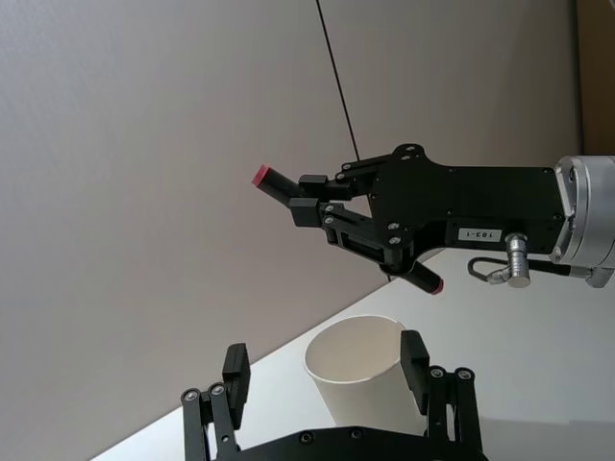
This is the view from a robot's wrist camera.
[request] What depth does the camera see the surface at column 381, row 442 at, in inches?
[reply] about 4.6 inches
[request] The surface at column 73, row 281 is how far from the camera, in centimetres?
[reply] about 40.1 centimetres
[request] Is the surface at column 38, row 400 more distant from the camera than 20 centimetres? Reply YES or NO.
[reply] YES
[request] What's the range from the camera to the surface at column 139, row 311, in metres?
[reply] about 0.439 metres
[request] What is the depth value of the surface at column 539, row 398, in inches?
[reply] about 13.7 inches
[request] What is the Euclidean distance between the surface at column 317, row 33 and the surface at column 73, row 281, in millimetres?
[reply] about 427 millimetres
